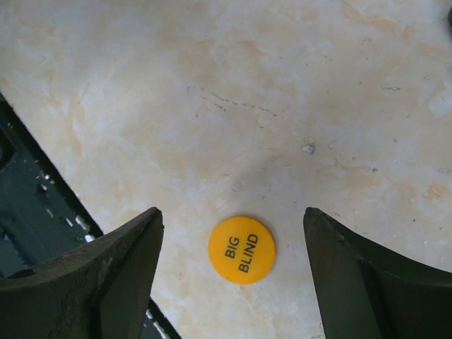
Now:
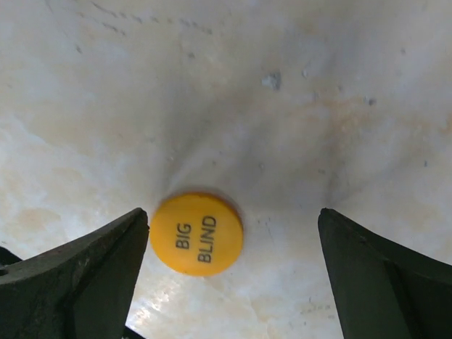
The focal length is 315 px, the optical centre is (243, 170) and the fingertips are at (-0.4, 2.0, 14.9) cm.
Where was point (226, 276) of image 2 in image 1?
[256, 289]
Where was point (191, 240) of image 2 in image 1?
[237, 251]
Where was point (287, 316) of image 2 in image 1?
[300, 338]
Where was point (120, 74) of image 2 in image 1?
[216, 132]
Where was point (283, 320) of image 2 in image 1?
out of view
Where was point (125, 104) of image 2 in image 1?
[215, 150]
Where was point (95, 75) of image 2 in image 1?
[202, 131]
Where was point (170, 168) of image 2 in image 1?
[233, 196]
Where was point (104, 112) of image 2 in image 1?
[200, 153]
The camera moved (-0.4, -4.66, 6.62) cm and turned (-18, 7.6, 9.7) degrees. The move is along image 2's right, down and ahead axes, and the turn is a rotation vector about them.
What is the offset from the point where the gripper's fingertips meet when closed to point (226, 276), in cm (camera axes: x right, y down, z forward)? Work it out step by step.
Match in image 1: (256, 289)
Lens distortion: small
Without the rotation = (256, 289) rotated by (18, -7.6, -9.7) degrees = (225, 185)
Disparity in y = 185 - 276 = -91 px
Pixels from centre = 185 - 170 = 15 px
Depth = (focal length × move down - pixels from centre × move ahead) / disparity = (315 × (-4.66) - 15 × 6.62) / (-91) = (-1467.9 - 99.3) / (-91) = -1567.2 / (-91) = 17.2 cm
Right of the camera = (x - centre x) × depth / focal length = (226 - 243) × 17.2 / 315 = -0.9 cm
Down from the camera = (y - centre y) × depth / focal length = (276 - 170) × 17.2 / 315 = 5.8 cm
Offset = (right, down, depth) - fingertips = (-0.9, 5.8, 17.2) - (-0.4, 2.0, 14.9) = (-0.5, 3.8, 2.3) cm
Is that point where the fingertips would close? no
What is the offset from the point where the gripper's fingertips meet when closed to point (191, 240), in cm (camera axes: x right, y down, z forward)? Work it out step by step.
Match in image 1: (237, 251)
Lens distortion: small
Without the rotation = (237, 251) rotated by (18, -7.6, -9.7) degrees = (201, 154)
Disparity in y = 154 - 240 = -86 px
Pixels from centre = 154 - 170 = -16 px
Depth = (focal length × move down - pixels from centre × move ahead) / disparity = (315 × (-4.66) - (-16) × 6.62) / (-86) = (-1467.9 - (-105.92)) / (-86) = -1361.98 / (-86) = 15.8 cm
Right of the camera = (x - centre x) × depth / focal length = (191 - 243) × 15.8 / 315 = -2.6 cm
Down from the camera = (y - centre y) × depth / focal length = (240 - 170) × 15.8 / 315 = 3.5 cm
Offset = (right, down, depth) - fingertips = (-2.6, 3.5, 15.8) - (-0.4, 2.0, 14.9) = (-2.2, 1.5, 0.9) cm
Is that point where the fingertips would close? maybe
